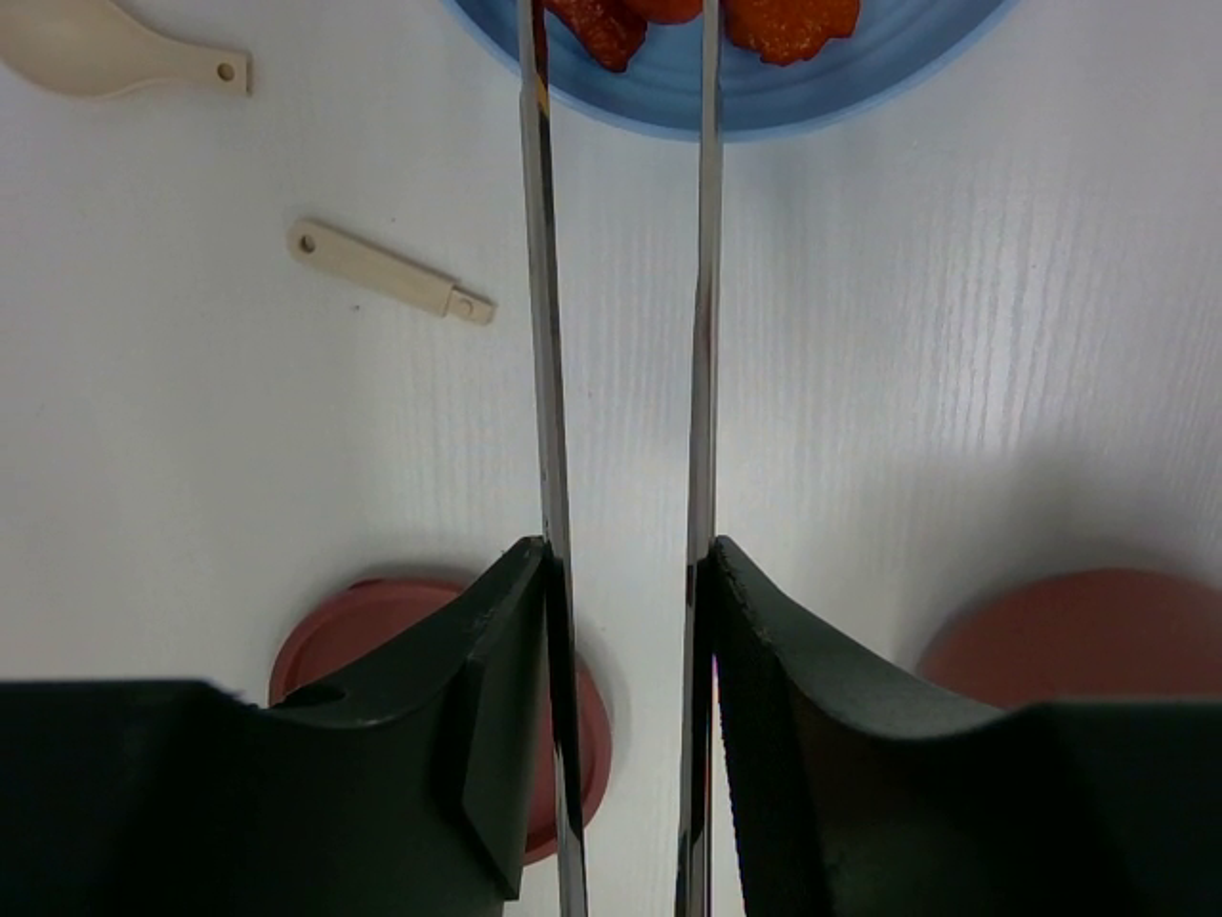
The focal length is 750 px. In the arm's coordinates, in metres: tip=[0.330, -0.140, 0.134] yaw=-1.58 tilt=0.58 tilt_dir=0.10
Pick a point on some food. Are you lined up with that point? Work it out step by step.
Food: pixel (608, 29)
Spot straight below the gripper: (653, 415)
Error right in the picture ~ -0.012 m
Error up in the picture ~ 0.118 m
Picture right, in the arm's axes = (cos(yaw), sin(yaw)) = (cos(-1.58), sin(-1.58)) = (-0.009, -1.000)
Picture up, in the arm's axes = (-sin(yaw), cos(yaw)) = (1.000, -0.009)
Move = error right * picture right + error up * picture up = -0.012 * (-0.009, -1.000) + 0.118 * (1.000, -0.009) = (0.118, 0.011) m
Goal = tip + move = (0.330, -0.140) + (0.118, 0.011) = (0.448, -0.129) m
Distance to move = sqrt(0.118**2 + 0.011**2) = 0.119 m
Lined up (within 0.02 m)? 0.119 >= 0.02, so no
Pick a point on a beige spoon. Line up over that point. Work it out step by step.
Beige spoon: pixel (69, 46)
Spot straight below the gripper: (653, 415)
Error right in the picture ~ -0.180 m
Error up in the picture ~ 0.119 m
Picture right, in the arm's axes = (cos(yaw), sin(yaw)) = (cos(-1.58), sin(-1.58)) = (-0.009, -1.000)
Picture up, in the arm's axes = (-sin(yaw), cos(yaw)) = (1.000, -0.009)
Move = error right * picture right + error up * picture up = -0.180 * (-0.009, -1.000) + 0.119 * (1.000, -0.009) = (0.121, 0.179) m
Goal = tip + move = (0.330, -0.140) + (0.121, 0.179) = (0.451, 0.039) m
Distance to move = sqrt(0.121**2 + 0.179**2) = 0.216 m
Already lined up (within 0.02 m)? 0.216 >= 0.02, so no
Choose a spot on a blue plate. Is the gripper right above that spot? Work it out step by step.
Blue plate: pixel (905, 37)
Spot straight below the gripper: (653, 415)
Error right in the picture ~ 0.072 m
Error up in the picture ~ 0.116 m
Picture right, in the arm's axes = (cos(yaw), sin(yaw)) = (cos(-1.58), sin(-1.58)) = (-0.009, -1.000)
Picture up, in the arm's axes = (-sin(yaw), cos(yaw)) = (1.000, -0.009)
Move = error right * picture right + error up * picture up = 0.072 * (-0.009, -1.000) + 0.116 * (1.000, -0.009) = (0.115, -0.073) m
Goal = tip + move = (0.330, -0.140) + (0.115, -0.073) = (0.445, -0.213) m
Distance to move = sqrt(0.115**2 + (-0.073)**2) = 0.136 m
Lined up (within 0.02 m)? 0.136 >= 0.02, so no
